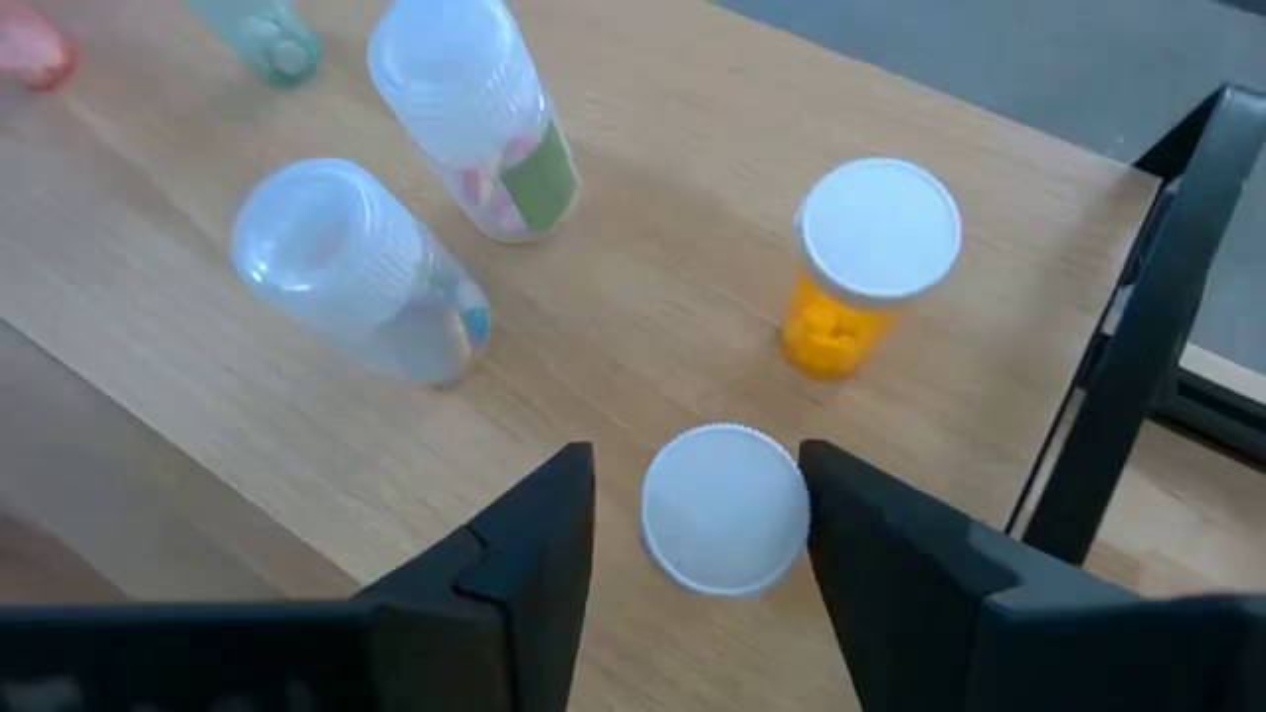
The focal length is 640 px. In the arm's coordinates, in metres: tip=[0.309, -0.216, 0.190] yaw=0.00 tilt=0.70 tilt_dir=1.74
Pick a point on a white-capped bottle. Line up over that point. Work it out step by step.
White-capped bottle: at (726, 507)
Going straight down, the gripper lands at: (708, 465)
Error right in the image ≈ 0.003 m
Error up in the image ≈ -0.008 m
Image right, in the arm's axes = (cos(yaw), sin(yaw)) = (cos(0.00), sin(0.00)) = (1.000, 0.000)
Image up, in the arm's axes = (-sin(yaw), cos(yaw)) = (0.000, 1.000)
Move = error right * image right + error up * image up = 0.003 * (1.000, 0.000) + (-0.008) * (0.000, 1.000) = (0.003, -0.008) m
New position = tip + move = (0.309, -0.216) + (0.003, -0.008) = (0.312, -0.224) m
Distance to move = sqrt(0.003^2 + (-0.008)^2) = 0.009 m
Lined up to begin with (within 0.02 m)? 0.009 < 0.02, so yes
